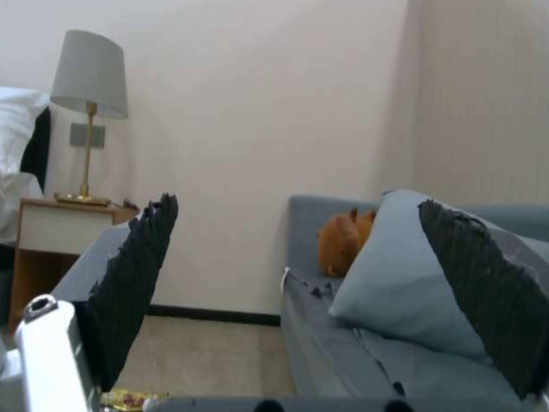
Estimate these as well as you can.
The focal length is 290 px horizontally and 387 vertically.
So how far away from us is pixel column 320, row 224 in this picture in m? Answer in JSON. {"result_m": 1.58}
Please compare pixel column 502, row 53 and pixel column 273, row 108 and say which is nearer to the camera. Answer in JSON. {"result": "pixel column 502, row 53"}
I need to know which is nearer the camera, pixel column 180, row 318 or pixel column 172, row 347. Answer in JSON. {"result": "pixel column 172, row 347"}
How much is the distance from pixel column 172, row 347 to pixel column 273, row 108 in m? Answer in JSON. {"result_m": 1.10}
